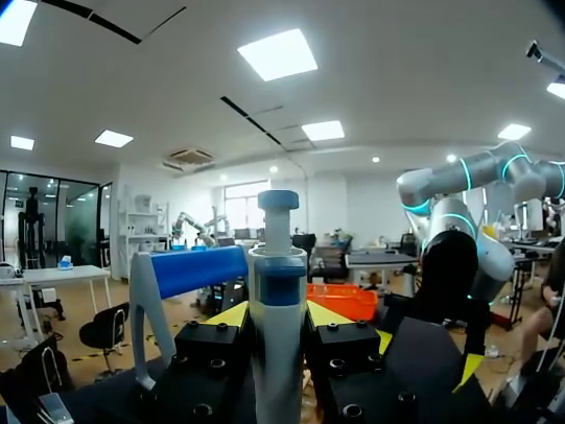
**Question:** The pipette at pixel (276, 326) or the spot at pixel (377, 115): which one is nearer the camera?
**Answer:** The pipette at pixel (276, 326).

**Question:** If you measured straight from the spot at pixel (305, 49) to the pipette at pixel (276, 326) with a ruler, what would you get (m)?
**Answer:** 2.101 m.

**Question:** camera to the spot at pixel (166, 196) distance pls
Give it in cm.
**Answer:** 496.5 cm.

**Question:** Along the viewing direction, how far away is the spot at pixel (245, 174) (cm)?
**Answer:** 558.3 cm.

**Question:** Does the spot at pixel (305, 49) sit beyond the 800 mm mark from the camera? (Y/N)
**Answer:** Y.

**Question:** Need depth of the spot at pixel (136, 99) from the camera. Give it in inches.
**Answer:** 79.3 in.

